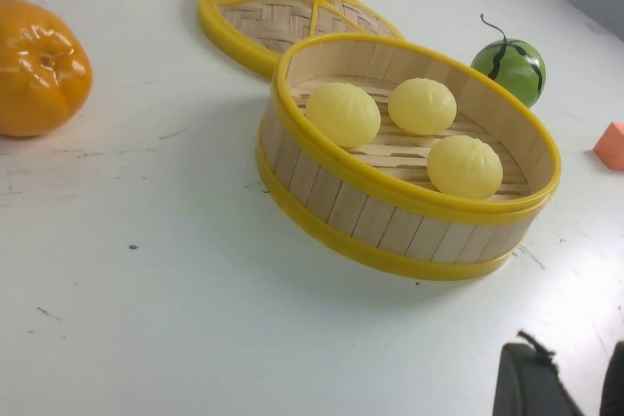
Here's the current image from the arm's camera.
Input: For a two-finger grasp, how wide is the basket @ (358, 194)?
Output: roughly 0.194 meters
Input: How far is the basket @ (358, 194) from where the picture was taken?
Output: roughly 0.354 meters
